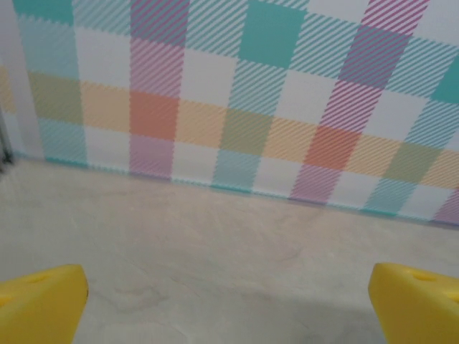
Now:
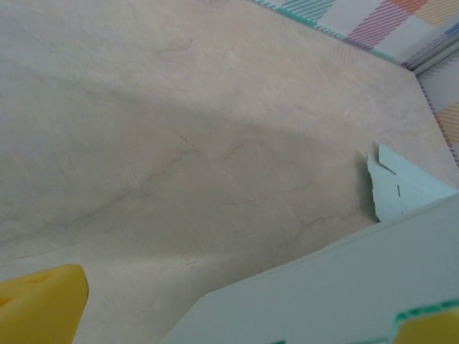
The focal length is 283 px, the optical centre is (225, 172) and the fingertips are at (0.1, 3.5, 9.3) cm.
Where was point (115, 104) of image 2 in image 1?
[258, 301]
